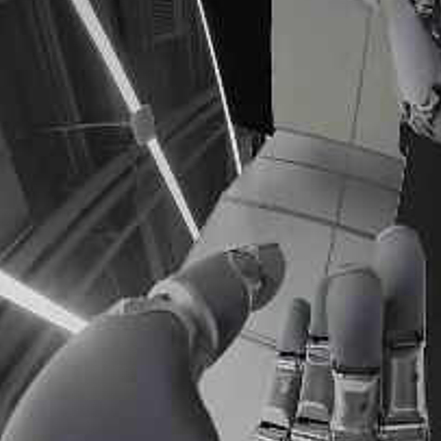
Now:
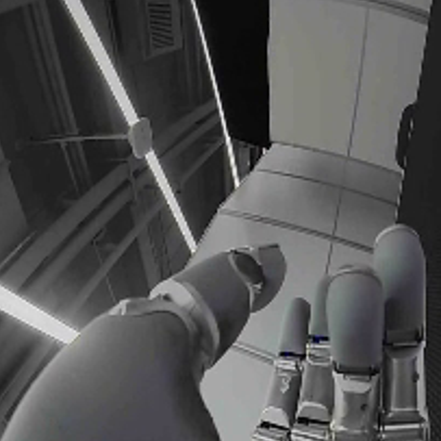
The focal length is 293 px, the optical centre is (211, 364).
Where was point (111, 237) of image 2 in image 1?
[114, 225]
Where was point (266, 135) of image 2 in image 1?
[268, 122]
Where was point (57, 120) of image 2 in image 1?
[59, 108]
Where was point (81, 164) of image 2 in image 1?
[83, 151]
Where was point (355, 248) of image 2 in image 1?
[357, 235]
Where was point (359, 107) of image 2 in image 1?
[362, 95]
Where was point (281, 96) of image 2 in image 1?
[283, 83]
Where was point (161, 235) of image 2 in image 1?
[164, 222]
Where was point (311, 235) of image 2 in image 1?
[314, 222]
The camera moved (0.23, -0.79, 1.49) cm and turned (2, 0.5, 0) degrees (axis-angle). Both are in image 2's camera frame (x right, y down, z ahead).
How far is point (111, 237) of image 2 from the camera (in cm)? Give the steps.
In image 1: (114, 225)
Lens distortion: too large to triangulate
Estimated depth ~ 257.9 cm
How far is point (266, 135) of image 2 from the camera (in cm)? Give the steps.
In image 1: (268, 122)
Lens distortion: too large to triangulate
Estimated depth ~ 200.2 cm
